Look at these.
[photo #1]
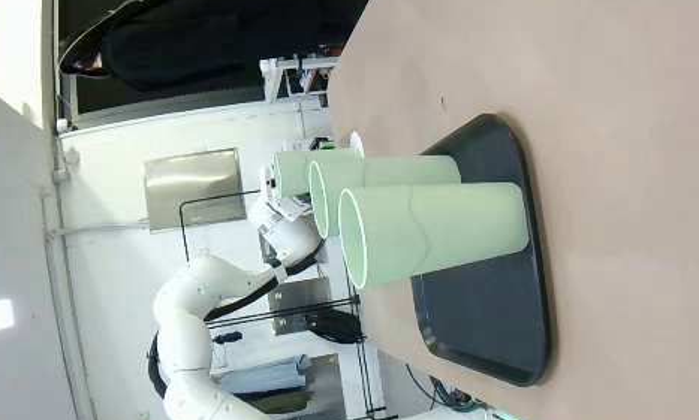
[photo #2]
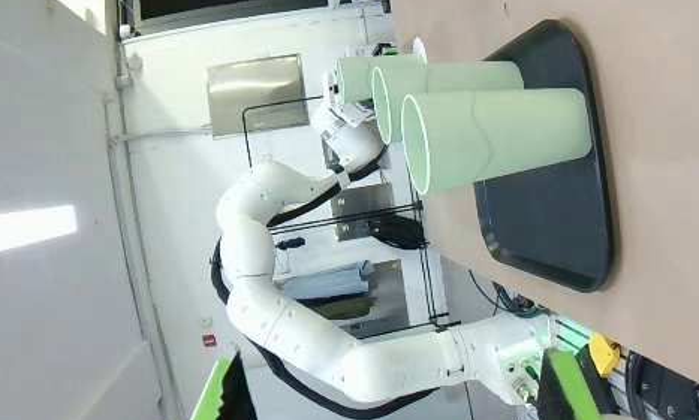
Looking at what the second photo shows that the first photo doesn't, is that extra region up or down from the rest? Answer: down
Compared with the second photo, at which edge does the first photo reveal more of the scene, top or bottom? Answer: top
